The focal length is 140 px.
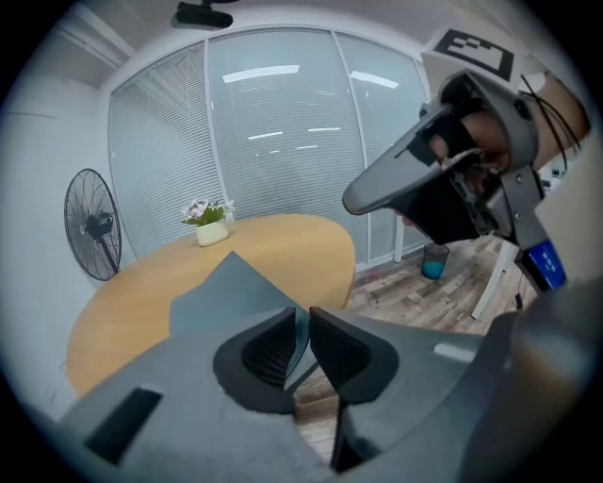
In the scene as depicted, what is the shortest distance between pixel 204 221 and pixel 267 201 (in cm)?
56.6

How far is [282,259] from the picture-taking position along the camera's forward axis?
0.980 ft

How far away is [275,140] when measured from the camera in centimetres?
86.4

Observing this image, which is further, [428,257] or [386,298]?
[428,257]

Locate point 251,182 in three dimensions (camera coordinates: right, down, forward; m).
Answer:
(-0.355, -0.387, 0.923)

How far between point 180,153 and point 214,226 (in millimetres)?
812

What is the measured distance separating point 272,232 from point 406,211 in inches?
17.36

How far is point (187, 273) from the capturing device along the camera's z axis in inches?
11.52

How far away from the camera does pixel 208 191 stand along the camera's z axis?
87.0cm

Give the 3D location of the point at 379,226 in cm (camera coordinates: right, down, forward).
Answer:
(73.8, -10.7, 126.2)

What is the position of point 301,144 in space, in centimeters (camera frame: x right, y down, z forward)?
(-0.1, -66.6, 90.9)

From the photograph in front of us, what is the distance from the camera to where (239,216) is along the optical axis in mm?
978

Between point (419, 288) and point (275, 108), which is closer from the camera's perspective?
point (275, 108)

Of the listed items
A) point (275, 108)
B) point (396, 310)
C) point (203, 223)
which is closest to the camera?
point (203, 223)

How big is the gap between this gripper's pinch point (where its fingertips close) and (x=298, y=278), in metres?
0.12

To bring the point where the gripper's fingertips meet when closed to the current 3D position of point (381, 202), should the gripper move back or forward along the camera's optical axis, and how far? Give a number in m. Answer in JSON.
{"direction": "back", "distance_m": 0.019}

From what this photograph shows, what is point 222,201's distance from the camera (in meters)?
0.91

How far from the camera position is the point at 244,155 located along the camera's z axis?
33.60 inches

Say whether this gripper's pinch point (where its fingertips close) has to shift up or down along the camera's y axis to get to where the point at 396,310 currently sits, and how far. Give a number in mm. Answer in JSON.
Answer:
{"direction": "down", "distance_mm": 541}

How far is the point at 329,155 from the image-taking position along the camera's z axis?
970 millimetres

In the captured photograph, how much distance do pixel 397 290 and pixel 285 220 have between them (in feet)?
4.04

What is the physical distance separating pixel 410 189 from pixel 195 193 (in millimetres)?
1172

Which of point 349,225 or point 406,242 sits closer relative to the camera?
point 349,225

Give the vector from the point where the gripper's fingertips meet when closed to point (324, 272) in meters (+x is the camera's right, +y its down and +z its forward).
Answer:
(0.031, 0.006, 0.131)

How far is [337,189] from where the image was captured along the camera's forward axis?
1.07 meters

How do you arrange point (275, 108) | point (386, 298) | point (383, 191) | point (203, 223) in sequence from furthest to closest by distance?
1. point (386, 298)
2. point (275, 108)
3. point (203, 223)
4. point (383, 191)

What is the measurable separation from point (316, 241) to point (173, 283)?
0.36 meters
